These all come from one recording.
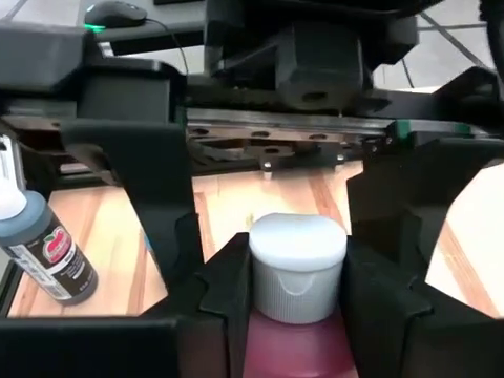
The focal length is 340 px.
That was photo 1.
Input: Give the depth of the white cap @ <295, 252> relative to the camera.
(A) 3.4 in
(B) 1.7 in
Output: A
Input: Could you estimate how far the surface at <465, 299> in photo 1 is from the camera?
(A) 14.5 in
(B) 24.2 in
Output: A
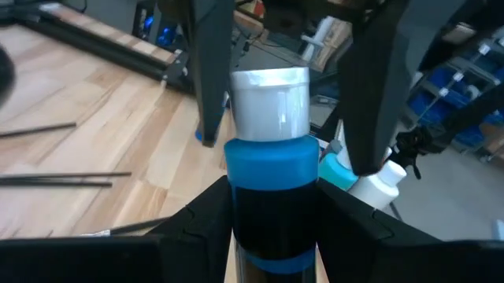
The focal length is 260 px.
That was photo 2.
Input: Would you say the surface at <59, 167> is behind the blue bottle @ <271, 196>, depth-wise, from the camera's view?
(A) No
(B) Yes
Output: B
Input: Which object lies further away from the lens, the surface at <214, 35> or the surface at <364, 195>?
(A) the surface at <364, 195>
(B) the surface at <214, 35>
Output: A
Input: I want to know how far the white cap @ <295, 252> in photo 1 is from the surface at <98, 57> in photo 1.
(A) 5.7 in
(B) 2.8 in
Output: B
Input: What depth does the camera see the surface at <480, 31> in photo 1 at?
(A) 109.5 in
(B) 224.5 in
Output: A
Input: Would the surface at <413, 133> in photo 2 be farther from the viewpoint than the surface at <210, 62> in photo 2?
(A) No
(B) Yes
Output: B
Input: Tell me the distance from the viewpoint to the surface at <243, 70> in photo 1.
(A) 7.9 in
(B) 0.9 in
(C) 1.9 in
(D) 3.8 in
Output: D
